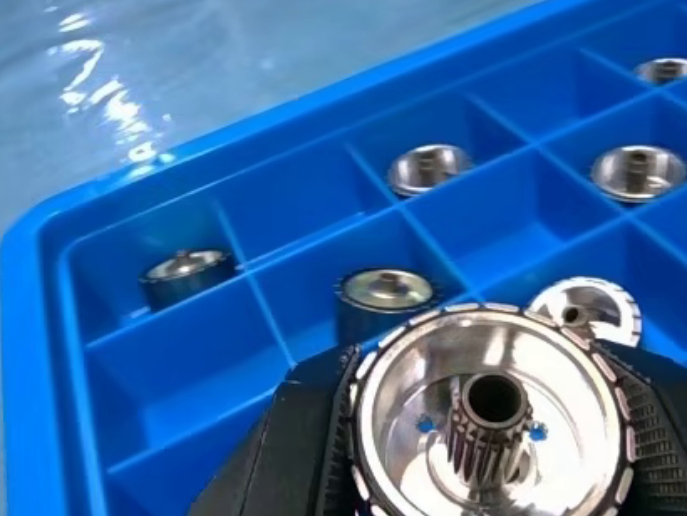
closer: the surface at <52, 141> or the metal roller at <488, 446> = metal roller at <488, 446>
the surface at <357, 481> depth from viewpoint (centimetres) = 7.6
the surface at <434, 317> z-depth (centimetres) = 8.9
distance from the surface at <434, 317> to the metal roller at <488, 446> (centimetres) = 2.1
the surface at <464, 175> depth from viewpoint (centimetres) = 22.2
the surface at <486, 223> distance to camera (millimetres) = 235
